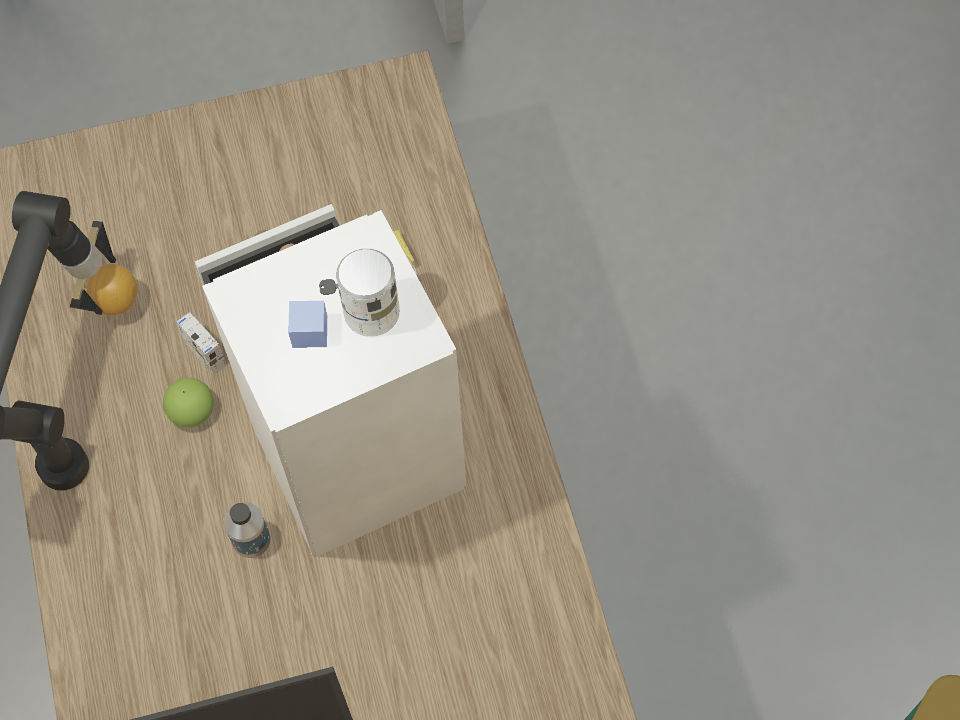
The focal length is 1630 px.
**How far from the camera would you say the bottle @ (247, 530) is? Roughly is fine. Answer in a sentence.**
The range from the camera to the bottle @ (247, 530) is 8 ft.

**I want the one farther from the camera, the can @ (368, 292) or the surface at (391, 502). Answer in a sentence.**
Out of the can @ (368, 292) and the surface at (391, 502), the one further from the camera is the surface at (391, 502).

**Please identify which of the key @ (327, 286) and the box @ (201, 343) is nearest the camera. Answer in a sentence.**
The key @ (327, 286) and the box @ (201, 343) differ in depth, and the closer of them is the key.

**How far off is the can @ (368, 292) from the surface at (577, 481)? Roughly is fine. Answer in a sentence.**
Going straight from the surface at (577, 481) to the can @ (368, 292) covers 4 ft.

**How far is the surface at (325, 552) from where the picture was taken? Roughly is fine. Answer in a sentence.**
In camera coordinates, the surface at (325, 552) has a depth of 8 ft.

**How far away does the surface at (577, 481) sit from the point where this was shot? Roughly is fine. Answer in a sentence.**
From where the picture was taken, the surface at (577, 481) is about 11 ft away.

**Find the depth of the surface at (324, 397). Roughly is fine. Answer in a sentence.**
The camera's distance to the surface at (324, 397) comes out to 7 ft.

**Does the camera see the surface at (29, 379) from a shorter distance than the surface at (271, 323)? (Y/N)**
N

